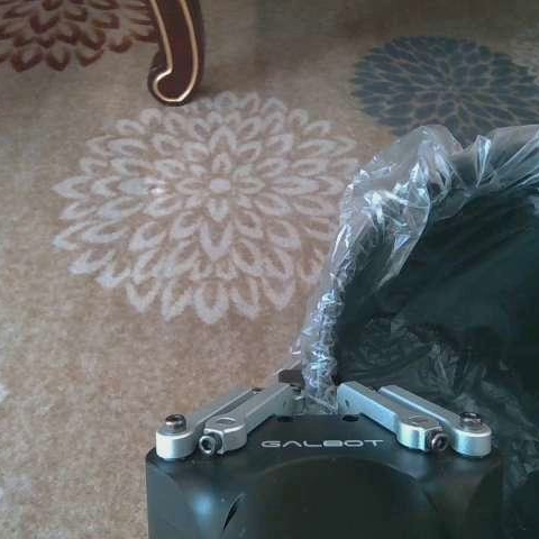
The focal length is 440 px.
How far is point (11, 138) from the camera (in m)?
0.670
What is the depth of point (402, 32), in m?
0.904
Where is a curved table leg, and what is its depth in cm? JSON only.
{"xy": [176, 51], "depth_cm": 66.3}
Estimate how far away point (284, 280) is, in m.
0.553
